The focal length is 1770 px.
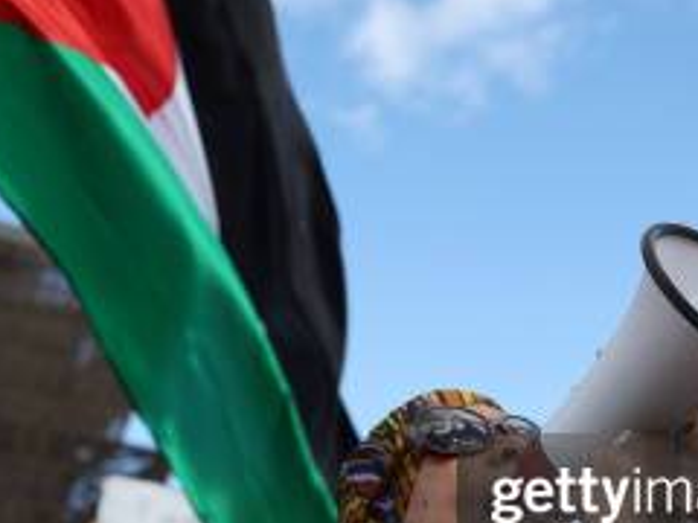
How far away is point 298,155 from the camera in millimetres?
5753

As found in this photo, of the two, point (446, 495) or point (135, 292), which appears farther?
point (135, 292)

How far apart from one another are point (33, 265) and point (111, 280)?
19.5 meters

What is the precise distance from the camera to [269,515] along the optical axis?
499cm

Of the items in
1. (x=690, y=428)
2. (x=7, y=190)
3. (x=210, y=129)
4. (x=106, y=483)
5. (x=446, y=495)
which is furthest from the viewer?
(x=106, y=483)

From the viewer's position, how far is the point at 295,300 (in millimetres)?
5446

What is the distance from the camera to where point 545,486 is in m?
1.73

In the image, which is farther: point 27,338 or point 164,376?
point 27,338

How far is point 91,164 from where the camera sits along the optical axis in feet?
16.3

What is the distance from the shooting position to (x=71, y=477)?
77.6ft

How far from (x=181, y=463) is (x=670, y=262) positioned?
3.32 meters

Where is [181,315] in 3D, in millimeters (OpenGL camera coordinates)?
(-478, -154, -5048)

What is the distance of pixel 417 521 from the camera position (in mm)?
1946

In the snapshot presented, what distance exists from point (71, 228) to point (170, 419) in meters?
0.60

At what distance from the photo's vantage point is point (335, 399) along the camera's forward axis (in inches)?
211

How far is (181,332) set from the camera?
198 inches

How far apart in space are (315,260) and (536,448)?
3803 mm

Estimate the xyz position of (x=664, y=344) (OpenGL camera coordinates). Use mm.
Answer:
(284, -75, -1604)

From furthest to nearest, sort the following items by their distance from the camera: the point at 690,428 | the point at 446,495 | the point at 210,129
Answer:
the point at 210,129
the point at 446,495
the point at 690,428

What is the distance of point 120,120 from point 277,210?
0.70m

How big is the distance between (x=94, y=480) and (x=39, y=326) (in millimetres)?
2294

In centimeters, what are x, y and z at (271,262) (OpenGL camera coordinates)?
(-24, 0, -543)

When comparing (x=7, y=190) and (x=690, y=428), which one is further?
(x=7, y=190)
